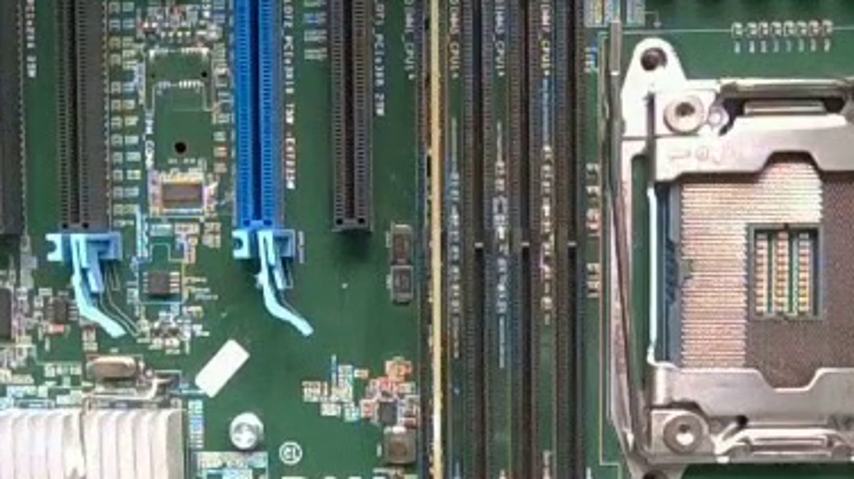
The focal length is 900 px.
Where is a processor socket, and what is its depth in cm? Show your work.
Pixel: (786, 219)
Edges: (784, 81), (788, 465)
Size in pixels = sqrt((788 - 784)**2 + (465 - 81)**2) = 384 px
Actual size ~ 8.4 cm
Distance = focal length * actual size / size in pixels = 900 * 8.4 / 384 = 19.7 cm
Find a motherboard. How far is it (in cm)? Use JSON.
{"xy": [464, 157], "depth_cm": 19.9}
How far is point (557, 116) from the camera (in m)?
0.20
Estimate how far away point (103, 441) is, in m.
0.20
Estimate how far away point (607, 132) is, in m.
0.20
